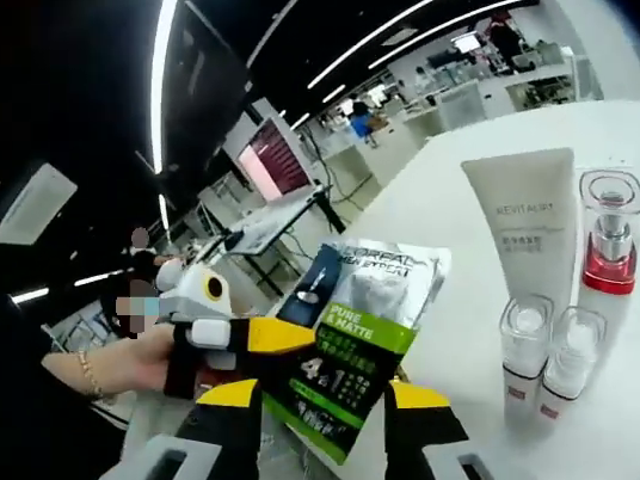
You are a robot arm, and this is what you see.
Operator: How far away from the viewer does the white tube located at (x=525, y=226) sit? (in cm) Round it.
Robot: 9 centimetres
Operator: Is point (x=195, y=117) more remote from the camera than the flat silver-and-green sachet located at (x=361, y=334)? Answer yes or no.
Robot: yes
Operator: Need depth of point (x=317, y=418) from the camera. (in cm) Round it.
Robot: 14 centimetres
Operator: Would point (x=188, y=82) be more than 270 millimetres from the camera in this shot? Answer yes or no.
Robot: yes
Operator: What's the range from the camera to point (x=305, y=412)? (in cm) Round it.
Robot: 15 centimetres
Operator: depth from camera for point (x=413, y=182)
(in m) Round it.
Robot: 0.70 metres
